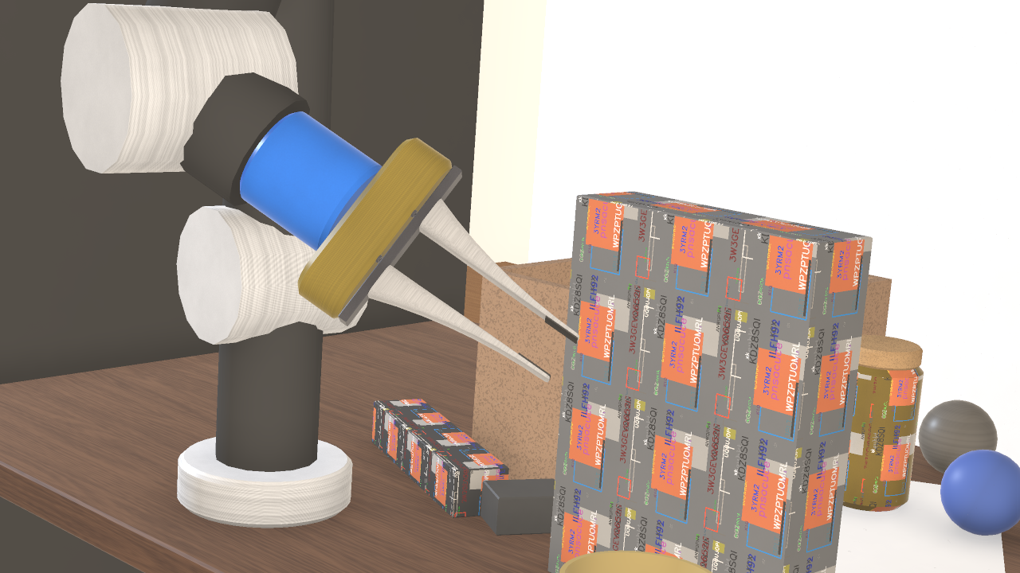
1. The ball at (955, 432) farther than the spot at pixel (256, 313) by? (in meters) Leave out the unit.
0.24
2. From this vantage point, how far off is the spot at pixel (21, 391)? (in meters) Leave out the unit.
1.49
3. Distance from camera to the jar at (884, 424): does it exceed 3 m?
nope
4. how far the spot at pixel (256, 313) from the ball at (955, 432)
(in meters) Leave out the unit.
0.62
